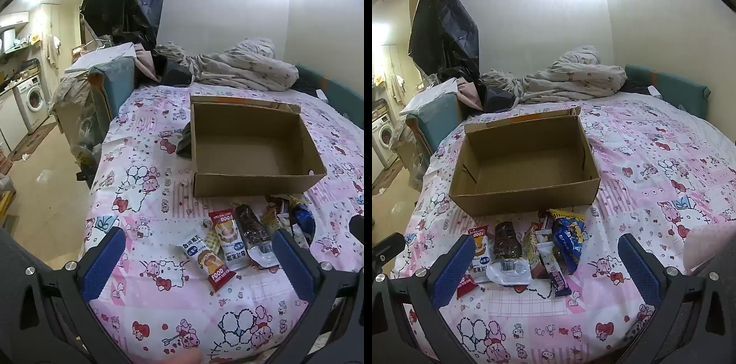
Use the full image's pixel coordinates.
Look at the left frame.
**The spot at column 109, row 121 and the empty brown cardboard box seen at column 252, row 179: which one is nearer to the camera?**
the empty brown cardboard box seen at column 252, row 179

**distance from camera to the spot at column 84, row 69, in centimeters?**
I'd estimate 64.1 cm.

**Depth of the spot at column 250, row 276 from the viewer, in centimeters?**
The spot at column 250, row 276 sits about 22.8 cm away.

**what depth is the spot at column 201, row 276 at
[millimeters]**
Roughly 235 mm.

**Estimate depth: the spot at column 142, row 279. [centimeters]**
Roughly 23.3 cm from the viewpoint.

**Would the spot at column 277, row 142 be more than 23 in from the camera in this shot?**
Nope.

